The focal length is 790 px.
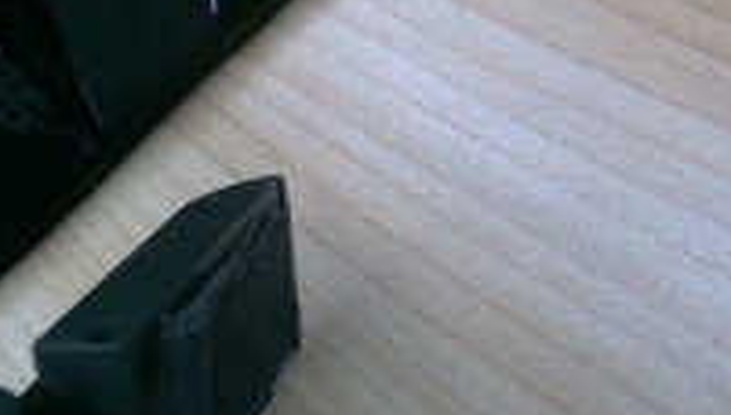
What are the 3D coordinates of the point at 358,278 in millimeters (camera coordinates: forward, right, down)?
(110, -1, 9)

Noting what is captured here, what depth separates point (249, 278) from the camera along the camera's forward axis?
3.18 inches

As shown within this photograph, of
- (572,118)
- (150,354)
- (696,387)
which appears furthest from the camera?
(572,118)

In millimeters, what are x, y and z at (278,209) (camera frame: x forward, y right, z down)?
(90, -9, 0)

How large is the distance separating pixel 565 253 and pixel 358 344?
0.098ft

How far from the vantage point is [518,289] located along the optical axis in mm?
105

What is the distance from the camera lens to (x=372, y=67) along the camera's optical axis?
125 millimetres

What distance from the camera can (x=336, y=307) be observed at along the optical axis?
108mm

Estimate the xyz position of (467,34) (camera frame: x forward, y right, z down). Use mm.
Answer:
(125, 16, -28)

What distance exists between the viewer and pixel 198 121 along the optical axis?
0.413 feet

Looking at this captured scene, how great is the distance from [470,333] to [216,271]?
0.132ft

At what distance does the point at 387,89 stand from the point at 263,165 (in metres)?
0.02

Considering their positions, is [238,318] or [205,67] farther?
[205,67]

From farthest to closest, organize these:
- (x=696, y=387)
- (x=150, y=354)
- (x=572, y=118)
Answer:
(x=572, y=118), (x=696, y=387), (x=150, y=354)

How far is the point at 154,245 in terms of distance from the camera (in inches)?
3.16

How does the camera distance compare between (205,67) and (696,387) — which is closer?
(696,387)

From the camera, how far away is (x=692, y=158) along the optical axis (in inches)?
4.27

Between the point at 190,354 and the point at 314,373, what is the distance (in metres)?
0.04

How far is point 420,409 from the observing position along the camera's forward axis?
0.10 m

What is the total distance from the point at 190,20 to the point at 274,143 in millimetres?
24

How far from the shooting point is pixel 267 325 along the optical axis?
3.34 inches

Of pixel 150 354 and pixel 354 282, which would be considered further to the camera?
pixel 354 282
